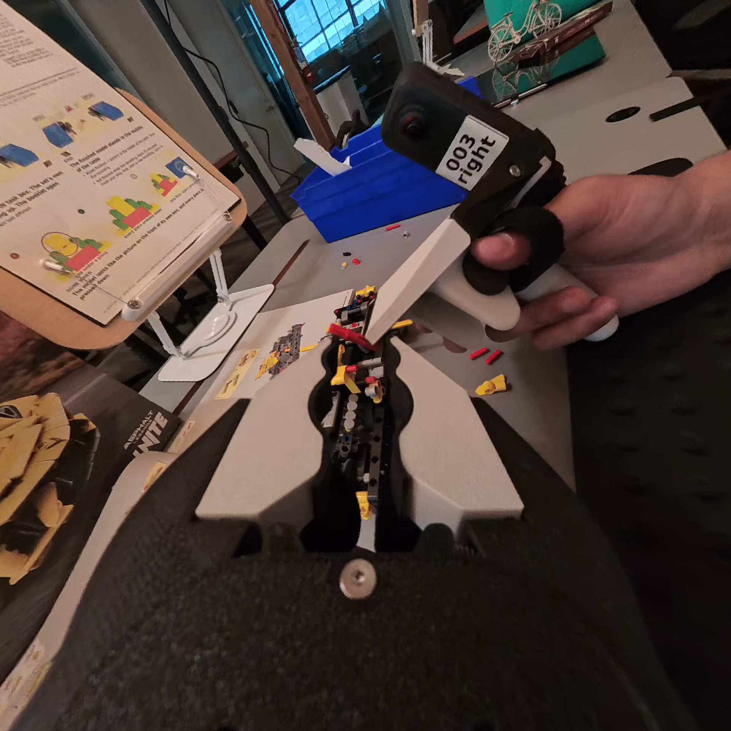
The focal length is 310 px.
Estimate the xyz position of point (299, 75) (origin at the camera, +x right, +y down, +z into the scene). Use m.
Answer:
(-0.749, -3.272, 3.457)

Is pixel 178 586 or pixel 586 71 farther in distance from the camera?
pixel 586 71

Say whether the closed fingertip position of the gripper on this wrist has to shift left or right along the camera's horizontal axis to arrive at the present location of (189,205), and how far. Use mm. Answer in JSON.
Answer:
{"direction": "left", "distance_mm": 255}

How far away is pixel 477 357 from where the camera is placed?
10.31 inches

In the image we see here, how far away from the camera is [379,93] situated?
4.914 metres

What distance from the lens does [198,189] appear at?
1.504 ft

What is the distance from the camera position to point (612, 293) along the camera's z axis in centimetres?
18.7

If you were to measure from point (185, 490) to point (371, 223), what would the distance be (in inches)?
21.12

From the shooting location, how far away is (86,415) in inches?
12.91

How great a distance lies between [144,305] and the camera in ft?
1.218

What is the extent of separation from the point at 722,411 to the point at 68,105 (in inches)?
27.12

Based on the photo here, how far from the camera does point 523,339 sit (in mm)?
253

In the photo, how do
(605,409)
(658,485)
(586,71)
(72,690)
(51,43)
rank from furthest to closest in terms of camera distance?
(586,71)
(51,43)
(605,409)
(658,485)
(72,690)

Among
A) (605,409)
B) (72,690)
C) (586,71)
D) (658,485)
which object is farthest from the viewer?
(586,71)

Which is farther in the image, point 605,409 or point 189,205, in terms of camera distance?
point 189,205

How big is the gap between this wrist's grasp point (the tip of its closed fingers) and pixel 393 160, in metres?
0.385

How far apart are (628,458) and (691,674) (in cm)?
8.0

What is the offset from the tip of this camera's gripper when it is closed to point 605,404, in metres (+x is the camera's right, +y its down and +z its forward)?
(0.138, 0.037, 0.024)

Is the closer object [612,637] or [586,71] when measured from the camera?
[612,637]

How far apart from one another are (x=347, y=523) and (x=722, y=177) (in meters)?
0.287

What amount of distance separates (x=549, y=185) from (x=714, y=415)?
0.147 meters

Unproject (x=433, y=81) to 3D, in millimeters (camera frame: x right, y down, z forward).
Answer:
(40, -166, 179)

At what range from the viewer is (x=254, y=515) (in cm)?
6.3

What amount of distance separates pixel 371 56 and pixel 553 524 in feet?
22.715

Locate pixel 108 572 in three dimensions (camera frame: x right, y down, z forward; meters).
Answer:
(-0.045, 0.036, 0.054)

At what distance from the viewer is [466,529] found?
0.062 m

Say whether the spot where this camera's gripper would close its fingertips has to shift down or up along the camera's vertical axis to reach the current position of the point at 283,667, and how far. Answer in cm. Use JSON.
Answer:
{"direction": "down", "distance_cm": 5.5}
